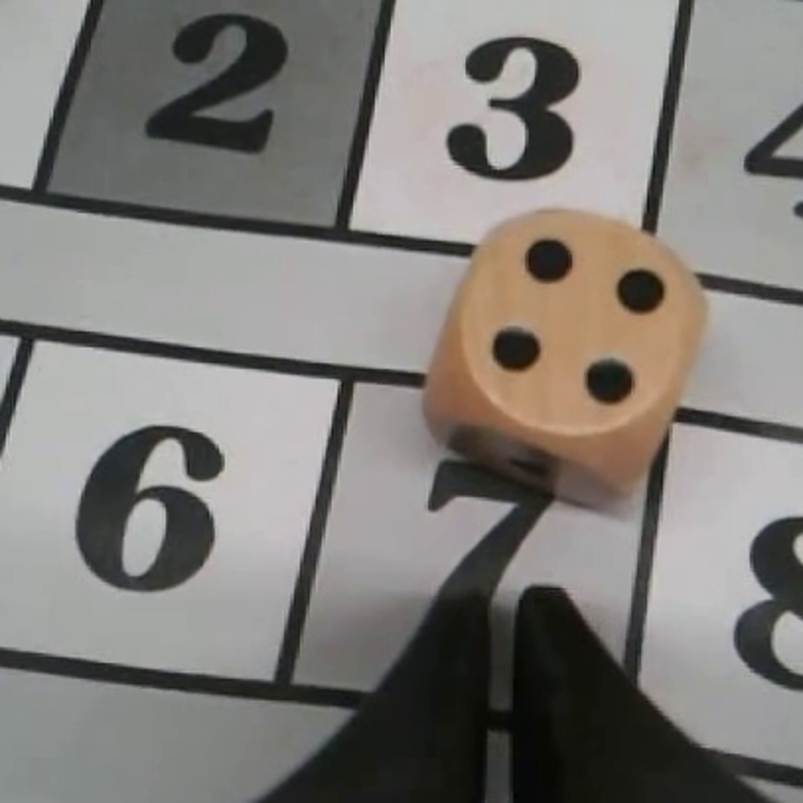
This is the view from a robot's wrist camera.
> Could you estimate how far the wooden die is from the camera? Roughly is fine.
11cm
